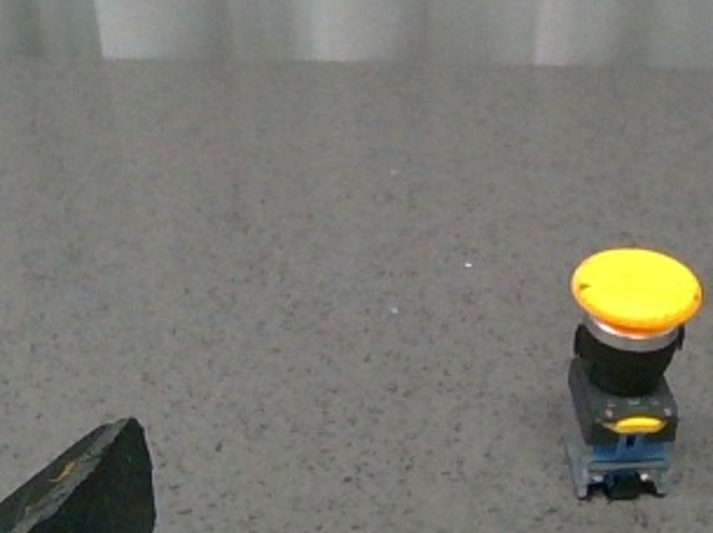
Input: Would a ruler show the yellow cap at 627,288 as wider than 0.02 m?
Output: yes
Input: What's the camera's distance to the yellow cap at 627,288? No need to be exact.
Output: 11 in
